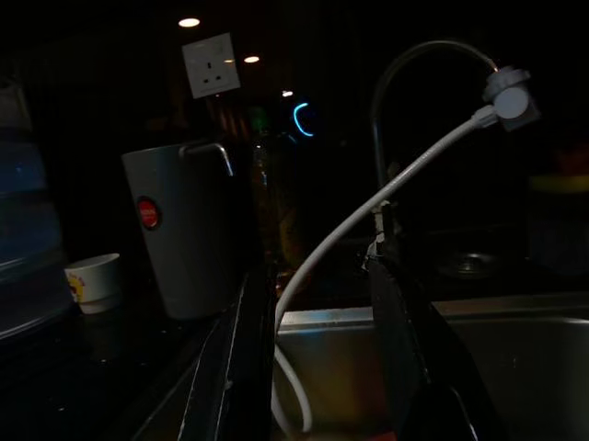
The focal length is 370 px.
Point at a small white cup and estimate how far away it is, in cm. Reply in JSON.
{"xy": [93, 280], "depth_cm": 60.0}
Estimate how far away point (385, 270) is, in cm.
9.9
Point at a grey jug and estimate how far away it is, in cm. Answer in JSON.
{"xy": [185, 239], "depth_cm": 50.2}
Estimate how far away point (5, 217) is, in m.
0.558
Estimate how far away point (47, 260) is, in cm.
60.4
